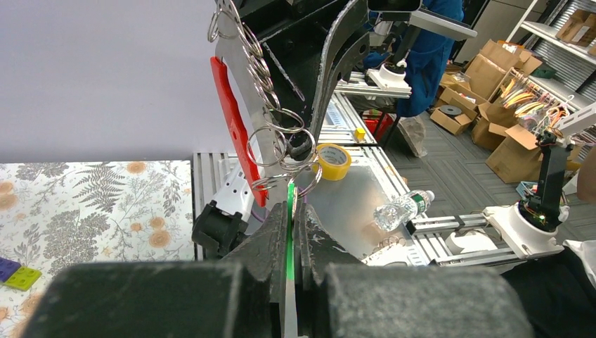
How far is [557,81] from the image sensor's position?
3272 millimetres

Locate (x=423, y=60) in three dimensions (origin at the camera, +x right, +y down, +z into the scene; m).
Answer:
(0.514, -0.460, 1.244)

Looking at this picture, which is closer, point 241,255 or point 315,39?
point 241,255

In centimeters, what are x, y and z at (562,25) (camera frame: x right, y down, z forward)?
(264.0, -146.7, 300.5)

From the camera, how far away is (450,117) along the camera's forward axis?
9.782 feet

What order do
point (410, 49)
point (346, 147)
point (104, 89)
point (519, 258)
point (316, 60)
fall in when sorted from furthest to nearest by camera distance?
1. point (410, 49)
2. point (346, 147)
3. point (519, 258)
4. point (104, 89)
5. point (316, 60)

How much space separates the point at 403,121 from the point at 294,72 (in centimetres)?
221.5

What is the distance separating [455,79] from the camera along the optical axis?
11.061ft

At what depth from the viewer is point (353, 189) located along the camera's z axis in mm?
827

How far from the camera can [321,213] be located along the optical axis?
2.428 ft

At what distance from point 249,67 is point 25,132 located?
72.0 centimetres

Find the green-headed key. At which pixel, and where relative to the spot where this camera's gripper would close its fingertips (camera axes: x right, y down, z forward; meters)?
(289, 205), offset (-0.002, -0.004, -0.016)

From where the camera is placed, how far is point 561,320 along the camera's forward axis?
72.8cm

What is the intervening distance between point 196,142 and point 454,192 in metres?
2.110

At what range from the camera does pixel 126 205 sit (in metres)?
0.633

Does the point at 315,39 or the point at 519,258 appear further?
the point at 519,258

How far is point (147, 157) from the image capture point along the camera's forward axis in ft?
2.479

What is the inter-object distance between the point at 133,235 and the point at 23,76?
1.173 feet

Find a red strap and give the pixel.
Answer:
(232, 116)
